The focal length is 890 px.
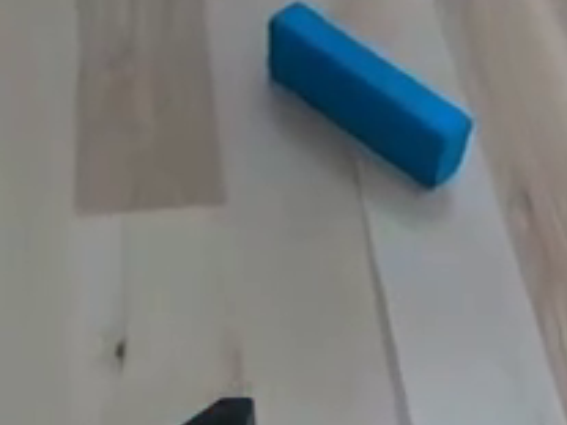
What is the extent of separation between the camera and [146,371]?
0.24m

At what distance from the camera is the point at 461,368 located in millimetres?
249

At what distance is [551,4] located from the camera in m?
0.35

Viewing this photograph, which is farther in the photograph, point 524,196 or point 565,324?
point 524,196

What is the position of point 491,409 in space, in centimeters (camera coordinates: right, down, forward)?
(5.8, 5.5, 24.1)

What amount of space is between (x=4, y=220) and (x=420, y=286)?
12.7cm

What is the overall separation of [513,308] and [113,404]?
4.68 inches

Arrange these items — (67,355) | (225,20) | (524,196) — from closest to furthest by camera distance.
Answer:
(67,355) < (524,196) < (225,20)

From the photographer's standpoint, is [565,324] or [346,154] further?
[346,154]

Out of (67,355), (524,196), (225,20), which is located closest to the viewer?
(67,355)

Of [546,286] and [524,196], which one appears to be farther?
[524,196]

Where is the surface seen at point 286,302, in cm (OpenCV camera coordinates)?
(0.1, 2.7, 26.0)

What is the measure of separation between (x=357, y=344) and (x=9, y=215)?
11.3cm

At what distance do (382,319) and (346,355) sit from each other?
1.6 centimetres

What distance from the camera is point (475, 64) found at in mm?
327

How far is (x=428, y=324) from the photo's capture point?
25.7 centimetres

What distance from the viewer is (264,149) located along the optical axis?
0.978 feet

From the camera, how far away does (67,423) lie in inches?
9.23

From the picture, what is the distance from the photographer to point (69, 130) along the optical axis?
300 millimetres

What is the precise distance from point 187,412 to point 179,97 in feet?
0.39

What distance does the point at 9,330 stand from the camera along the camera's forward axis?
0.25 meters

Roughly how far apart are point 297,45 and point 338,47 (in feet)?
0.05

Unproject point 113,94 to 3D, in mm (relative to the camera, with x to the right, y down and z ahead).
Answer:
(-57, -39, 311)
